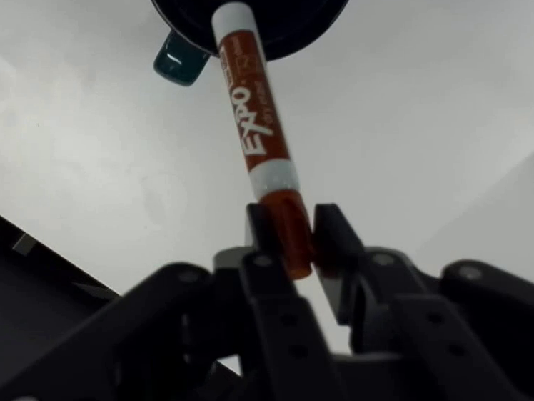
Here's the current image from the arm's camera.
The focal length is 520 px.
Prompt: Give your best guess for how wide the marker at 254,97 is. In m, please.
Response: 0.015 meters

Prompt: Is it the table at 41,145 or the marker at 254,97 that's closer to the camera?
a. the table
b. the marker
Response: b

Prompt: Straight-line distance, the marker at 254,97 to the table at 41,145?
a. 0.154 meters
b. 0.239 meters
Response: b

